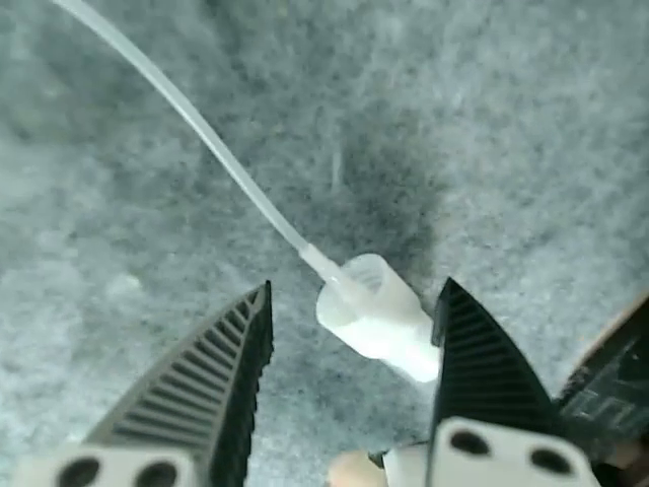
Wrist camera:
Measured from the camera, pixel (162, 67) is 10.0 cm away.
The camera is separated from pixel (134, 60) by 9.9 cm.
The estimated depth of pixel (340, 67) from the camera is 10.0 cm.
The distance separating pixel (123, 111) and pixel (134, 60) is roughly 1.2 cm.
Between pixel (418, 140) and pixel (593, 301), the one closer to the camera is pixel (418, 140).
